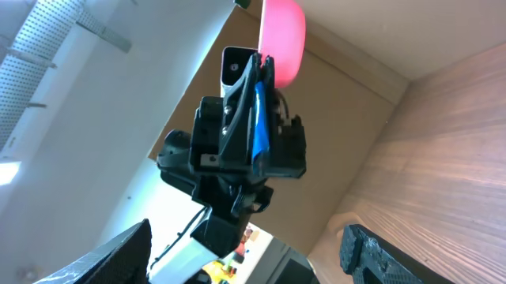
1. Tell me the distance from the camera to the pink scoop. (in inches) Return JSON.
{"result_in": 7.1}
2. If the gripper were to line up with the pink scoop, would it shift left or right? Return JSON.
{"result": "right"}
